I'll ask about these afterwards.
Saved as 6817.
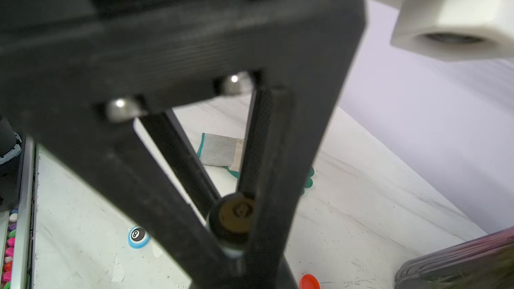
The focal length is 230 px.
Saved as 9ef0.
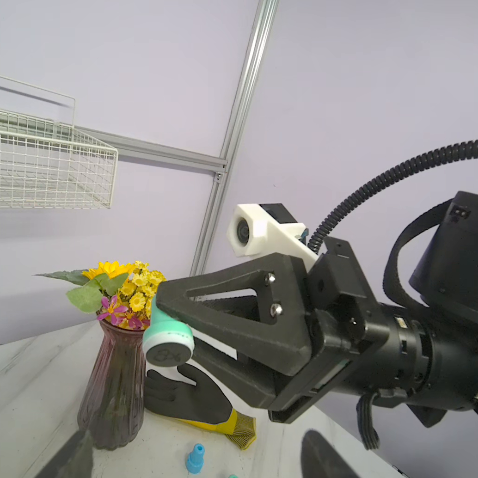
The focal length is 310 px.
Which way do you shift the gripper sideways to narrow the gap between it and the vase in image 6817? Right
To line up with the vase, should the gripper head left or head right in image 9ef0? Left
